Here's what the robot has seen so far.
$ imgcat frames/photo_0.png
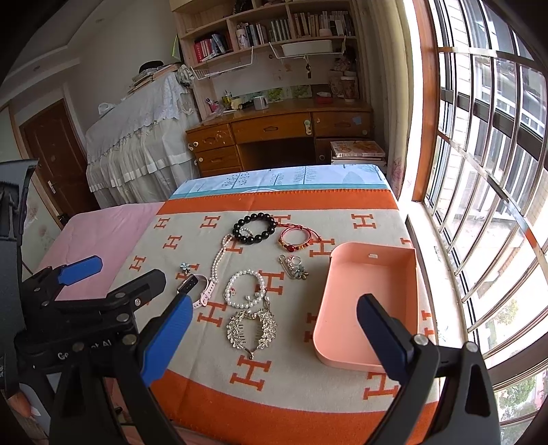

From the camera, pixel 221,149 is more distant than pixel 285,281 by 94.2 centimetres.
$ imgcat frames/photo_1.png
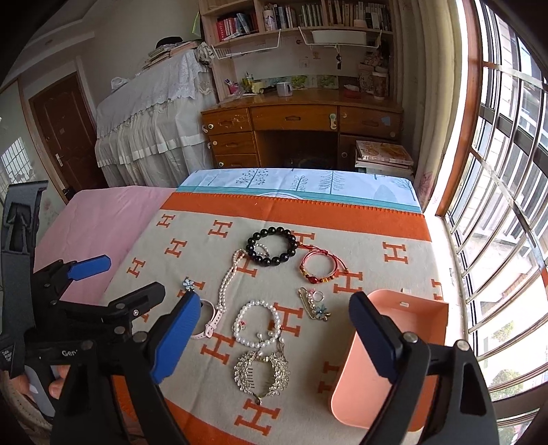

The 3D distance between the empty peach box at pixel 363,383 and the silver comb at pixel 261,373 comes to 13.4 centimetres.
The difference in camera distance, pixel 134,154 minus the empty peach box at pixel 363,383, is 113.9 centimetres.
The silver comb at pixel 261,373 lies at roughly 23.4 centimetres from the camera.
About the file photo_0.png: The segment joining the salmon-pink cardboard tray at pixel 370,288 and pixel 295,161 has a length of 130.7 centimetres.
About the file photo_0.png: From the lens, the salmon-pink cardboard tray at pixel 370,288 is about 28.5 centimetres away.
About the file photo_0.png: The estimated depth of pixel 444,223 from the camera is 68.5 centimetres.
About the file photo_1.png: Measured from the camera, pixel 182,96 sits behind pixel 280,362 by 83.1 centimetres.
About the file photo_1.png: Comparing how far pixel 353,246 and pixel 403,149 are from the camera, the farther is pixel 403,149.
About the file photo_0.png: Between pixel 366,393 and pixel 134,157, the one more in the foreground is pixel 366,393.
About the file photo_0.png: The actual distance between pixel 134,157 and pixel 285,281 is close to 165.6 centimetres.
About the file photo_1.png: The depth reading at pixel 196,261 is 38.3 centimetres.
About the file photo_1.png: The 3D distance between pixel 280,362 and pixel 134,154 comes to 179.1 centimetres.
